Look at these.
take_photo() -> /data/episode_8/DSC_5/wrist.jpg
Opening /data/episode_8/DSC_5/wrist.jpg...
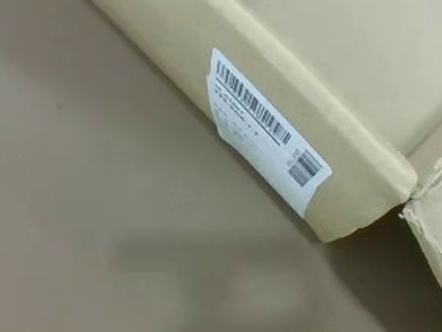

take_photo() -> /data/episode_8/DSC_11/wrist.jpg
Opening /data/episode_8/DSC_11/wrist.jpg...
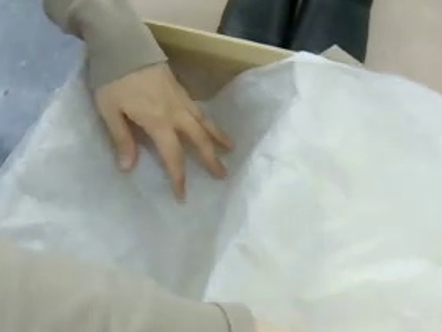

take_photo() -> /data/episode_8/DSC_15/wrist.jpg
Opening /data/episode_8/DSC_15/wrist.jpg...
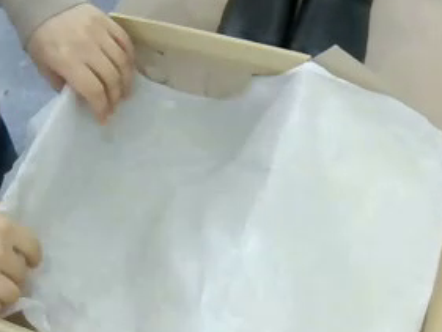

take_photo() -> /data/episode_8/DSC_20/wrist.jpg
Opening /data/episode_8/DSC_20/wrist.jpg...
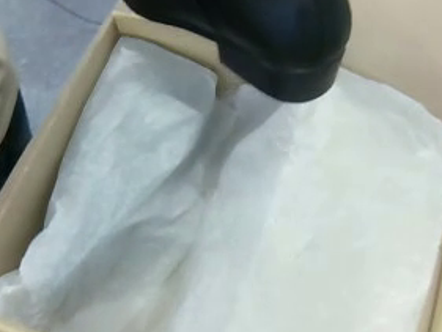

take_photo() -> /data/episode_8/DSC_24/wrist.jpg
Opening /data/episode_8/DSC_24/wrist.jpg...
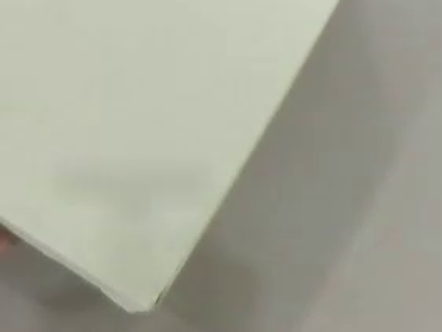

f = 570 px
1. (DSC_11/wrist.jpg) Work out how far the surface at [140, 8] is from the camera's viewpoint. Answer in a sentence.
The distance from the camera to the surface at [140, 8] is 73.4 centimetres.
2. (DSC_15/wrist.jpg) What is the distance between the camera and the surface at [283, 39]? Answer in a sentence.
The depth of the surface at [283, 39] is 65.6 centimetres.
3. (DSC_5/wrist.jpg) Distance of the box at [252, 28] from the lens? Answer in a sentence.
The picture puts the box at [252, 28] at a depth of 13.7 centimetres.
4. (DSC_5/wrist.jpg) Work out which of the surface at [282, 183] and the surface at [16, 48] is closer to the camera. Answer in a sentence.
From the camera's viewpoint, the closer of the surface at [282, 183] and the surface at [16, 48] is the surface at [282, 183].
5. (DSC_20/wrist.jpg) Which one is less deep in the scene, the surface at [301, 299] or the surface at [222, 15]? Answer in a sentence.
From the camera's viewpoint, the closer of the surface at [301, 299] and the surface at [222, 15] is the surface at [222, 15].
